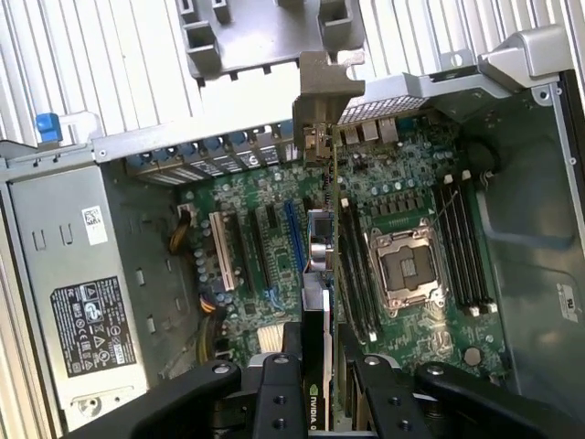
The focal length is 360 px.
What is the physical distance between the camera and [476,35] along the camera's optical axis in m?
0.415

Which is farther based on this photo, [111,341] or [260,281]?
[260,281]

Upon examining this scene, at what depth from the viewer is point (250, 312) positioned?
1.317ft

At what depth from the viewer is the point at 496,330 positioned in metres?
0.402

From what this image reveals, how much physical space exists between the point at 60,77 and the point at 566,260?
0.544m

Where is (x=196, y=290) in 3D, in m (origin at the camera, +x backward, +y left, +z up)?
(-0.398, 0.106, -0.074)

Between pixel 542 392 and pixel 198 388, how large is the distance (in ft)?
1.286

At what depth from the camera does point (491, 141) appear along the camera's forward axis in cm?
35.4

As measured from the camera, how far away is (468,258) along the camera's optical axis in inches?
15.69

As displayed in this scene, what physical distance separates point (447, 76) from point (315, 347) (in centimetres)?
22.8

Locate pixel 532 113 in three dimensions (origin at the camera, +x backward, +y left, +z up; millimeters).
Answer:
(-278, -186, 85)

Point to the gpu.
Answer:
(320, 265)

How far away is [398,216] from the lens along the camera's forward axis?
0.400 meters

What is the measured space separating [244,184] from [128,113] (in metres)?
0.163

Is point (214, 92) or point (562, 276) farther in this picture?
point (214, 92)

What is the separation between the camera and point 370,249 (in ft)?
1.307

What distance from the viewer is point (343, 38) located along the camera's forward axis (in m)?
0.408
